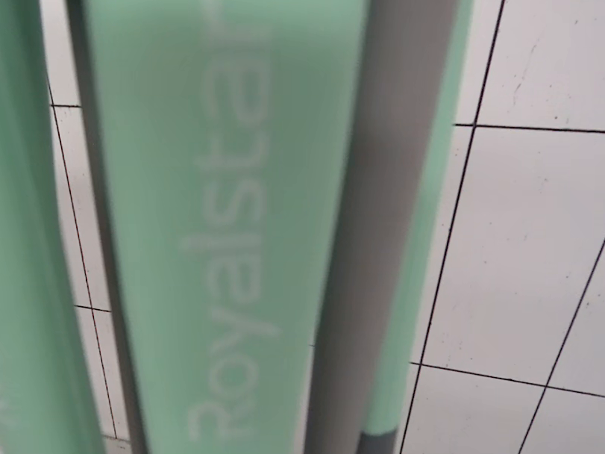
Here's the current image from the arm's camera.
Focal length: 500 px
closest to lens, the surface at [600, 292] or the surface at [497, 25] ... The surface at [497, 25]
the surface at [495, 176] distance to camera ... 311 millimetres
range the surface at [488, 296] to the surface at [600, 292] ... 59 millimetres
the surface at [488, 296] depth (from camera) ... 343 millimetres
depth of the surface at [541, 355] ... 354 millimetres
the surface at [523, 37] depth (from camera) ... 280 millimetres
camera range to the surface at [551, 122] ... 295 millimetres
